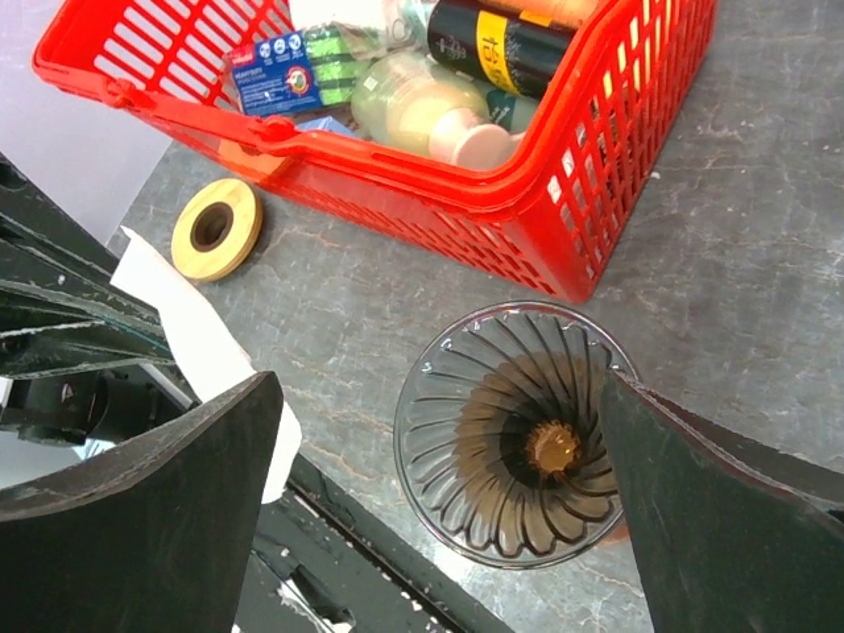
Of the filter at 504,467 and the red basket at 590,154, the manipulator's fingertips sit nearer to the filter.
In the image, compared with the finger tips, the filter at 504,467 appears lower.
